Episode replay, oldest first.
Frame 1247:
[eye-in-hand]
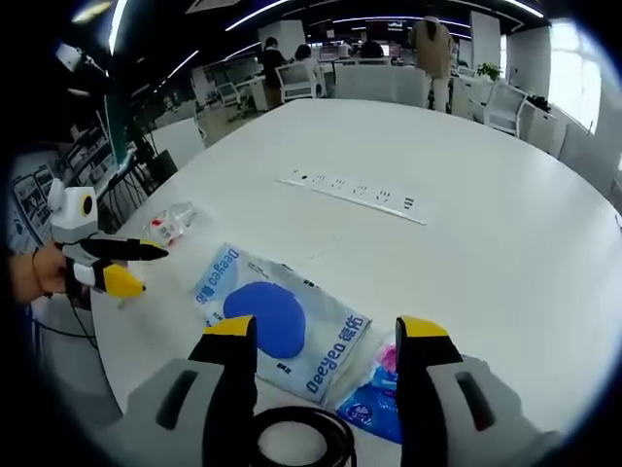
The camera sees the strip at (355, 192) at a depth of 33.9 centimeters.
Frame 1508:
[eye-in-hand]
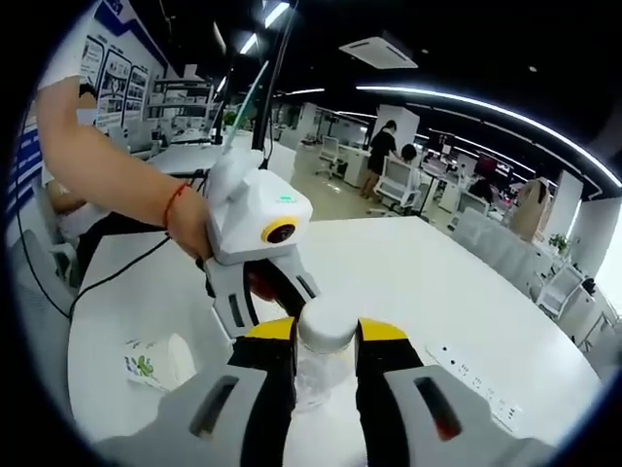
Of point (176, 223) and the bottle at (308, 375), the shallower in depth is point (176, 223).
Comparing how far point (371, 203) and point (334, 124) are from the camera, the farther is point (334, 124).
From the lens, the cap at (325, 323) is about 9.9 centimeters away.
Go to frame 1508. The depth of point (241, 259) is 14.4 centimeters.
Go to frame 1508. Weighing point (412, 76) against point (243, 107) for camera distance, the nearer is point (243, 107).
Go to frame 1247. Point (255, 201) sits 36.6 centimeters from the camera.
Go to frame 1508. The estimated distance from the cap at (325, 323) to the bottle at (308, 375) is 17.9 centimeters.
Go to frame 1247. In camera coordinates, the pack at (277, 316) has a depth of 20.5 centimeters.
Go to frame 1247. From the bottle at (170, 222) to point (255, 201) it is 17.1 centimeters.
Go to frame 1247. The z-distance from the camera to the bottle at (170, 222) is 30.2 centimeters.
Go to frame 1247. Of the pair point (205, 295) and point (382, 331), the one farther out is point (205, 295).
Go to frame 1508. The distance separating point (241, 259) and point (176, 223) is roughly 9.4 centimeters.
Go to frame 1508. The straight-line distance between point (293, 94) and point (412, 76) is 298.2 centimeters.
